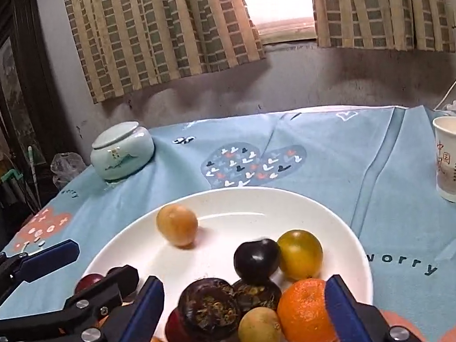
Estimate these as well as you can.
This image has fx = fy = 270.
Input: In this image, is the dark glossy plum at 258,259 narrower than 1.6 cm? (Y/N)
Output: N
Input: Camera distance of the white oval plate? Give it in cm. Leave out the unit.
Output: 29.2
Input: Depth to the dark glossy plum at 258,259, please. Give it in cm. Leave out the unit.
Output: 18.5
